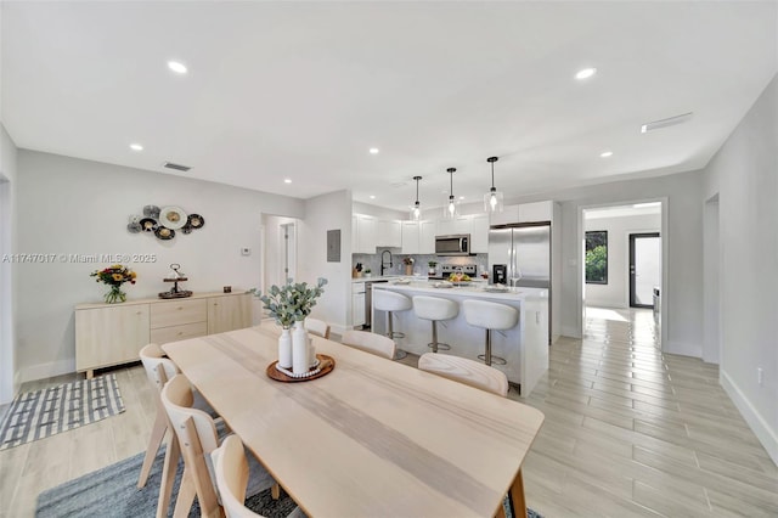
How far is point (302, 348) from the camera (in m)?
1.439
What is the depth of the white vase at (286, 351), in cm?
152.1
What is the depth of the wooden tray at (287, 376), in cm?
147.5
